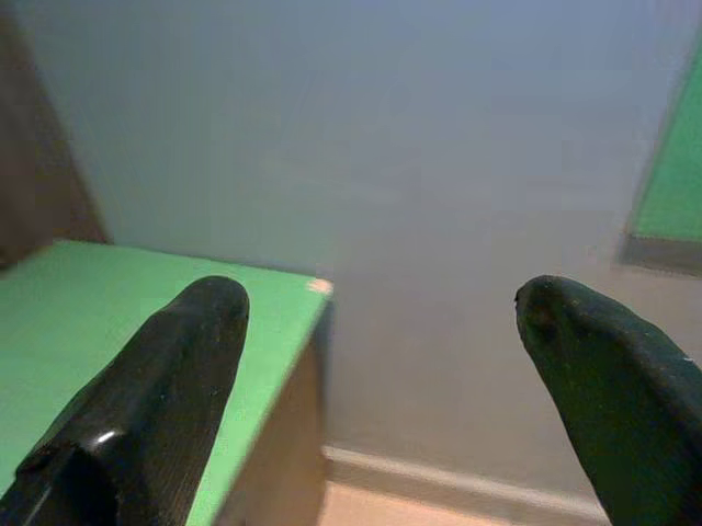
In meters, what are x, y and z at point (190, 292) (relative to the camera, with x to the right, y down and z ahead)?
(-0.033, 0.005, 0.089)

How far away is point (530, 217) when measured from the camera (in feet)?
1.57

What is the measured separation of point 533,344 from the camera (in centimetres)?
9.5

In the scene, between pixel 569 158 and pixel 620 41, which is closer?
pixel 620 41

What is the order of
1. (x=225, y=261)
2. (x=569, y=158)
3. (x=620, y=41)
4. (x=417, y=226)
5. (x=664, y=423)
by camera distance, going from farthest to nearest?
(x=225, y=261)
(x=417, y=226)
(x=569, y=158)
(x=620, y=41)
(x=664, y=423)

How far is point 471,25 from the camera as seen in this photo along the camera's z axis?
38.4 centimetres

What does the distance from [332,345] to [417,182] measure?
12.04 inches

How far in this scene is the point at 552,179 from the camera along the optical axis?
0.45m

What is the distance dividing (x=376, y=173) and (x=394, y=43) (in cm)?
13.4

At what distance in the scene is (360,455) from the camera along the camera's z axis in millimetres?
837

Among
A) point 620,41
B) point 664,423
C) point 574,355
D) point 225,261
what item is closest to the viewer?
point 664,423

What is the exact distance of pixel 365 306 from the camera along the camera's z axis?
61.4 centimetres

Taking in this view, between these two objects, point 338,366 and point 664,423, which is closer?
point 664,423

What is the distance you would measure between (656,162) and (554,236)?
0.12 meters

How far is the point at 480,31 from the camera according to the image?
0.39 metres

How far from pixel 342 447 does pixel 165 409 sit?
33.12 inches

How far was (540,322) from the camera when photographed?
9.2cm

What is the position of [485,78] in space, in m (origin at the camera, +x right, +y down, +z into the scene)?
(0.121, -0.173, 0.408)

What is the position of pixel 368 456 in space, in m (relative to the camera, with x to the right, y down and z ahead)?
(0.027, 0.358, 0.836)

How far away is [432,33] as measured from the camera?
1.297ft

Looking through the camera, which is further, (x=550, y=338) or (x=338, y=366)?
(x=338, y=366)

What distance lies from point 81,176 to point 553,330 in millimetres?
662

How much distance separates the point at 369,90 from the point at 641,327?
16.22 inches
